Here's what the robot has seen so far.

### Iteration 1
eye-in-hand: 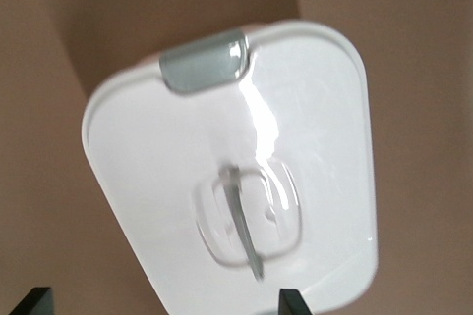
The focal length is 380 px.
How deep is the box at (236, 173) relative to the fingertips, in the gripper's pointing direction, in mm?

174 mm.


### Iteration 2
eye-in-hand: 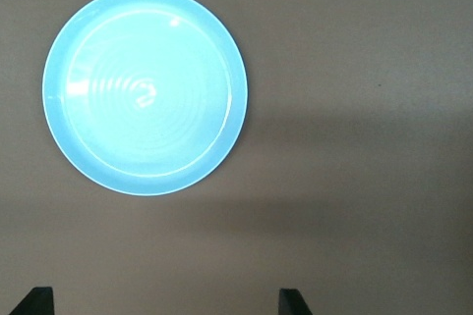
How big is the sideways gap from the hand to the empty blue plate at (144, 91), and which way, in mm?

Left 32 mm.

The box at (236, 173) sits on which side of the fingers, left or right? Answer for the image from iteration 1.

Right.

